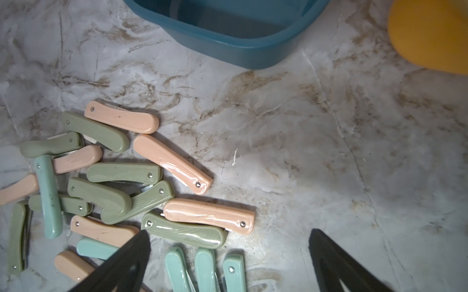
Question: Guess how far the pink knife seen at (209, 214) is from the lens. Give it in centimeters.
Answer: 16.8

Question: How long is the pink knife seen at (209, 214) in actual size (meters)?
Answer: 0.096

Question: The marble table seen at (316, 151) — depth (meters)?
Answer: 0.157

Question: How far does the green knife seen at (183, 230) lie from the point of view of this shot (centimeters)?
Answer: 17.4

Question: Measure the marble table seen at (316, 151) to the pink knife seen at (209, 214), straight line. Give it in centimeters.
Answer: 12.1

